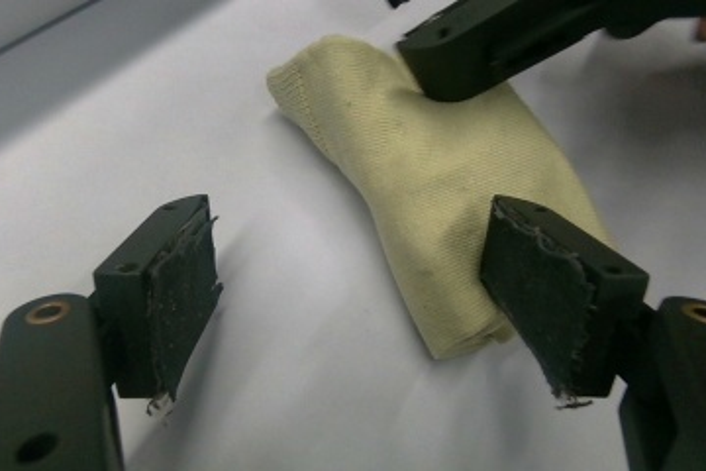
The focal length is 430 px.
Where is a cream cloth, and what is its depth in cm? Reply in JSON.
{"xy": [430, 156], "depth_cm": 10.7}
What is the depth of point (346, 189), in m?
0.130
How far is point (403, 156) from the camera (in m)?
0.107
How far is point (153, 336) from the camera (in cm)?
6.9
